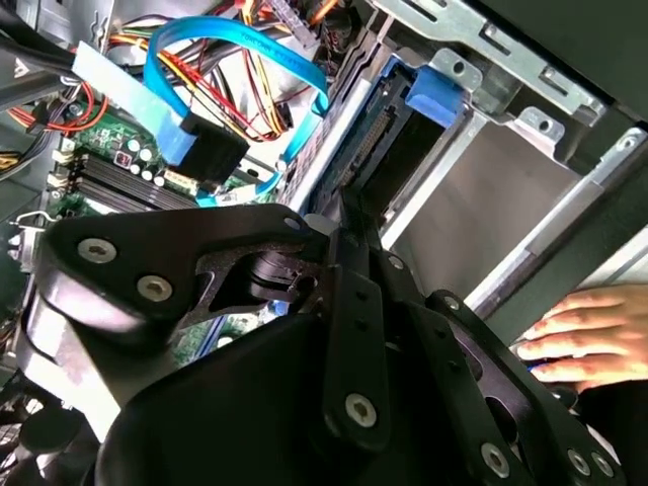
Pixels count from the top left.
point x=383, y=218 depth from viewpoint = 0.16 m
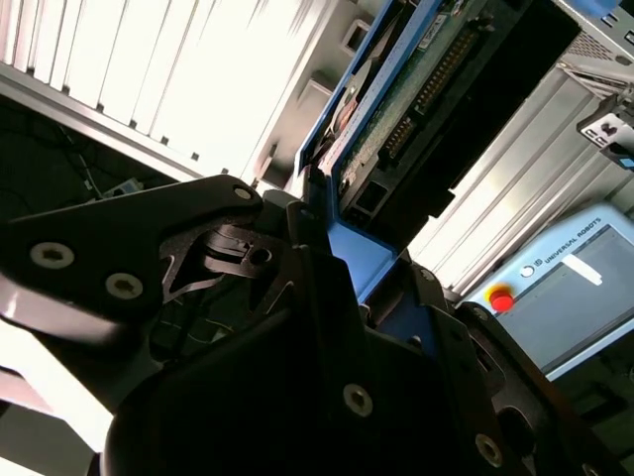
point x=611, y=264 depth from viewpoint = 0.51 m
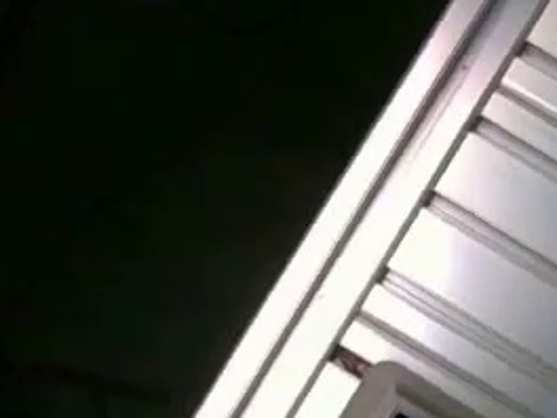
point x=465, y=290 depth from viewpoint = 0.36 m
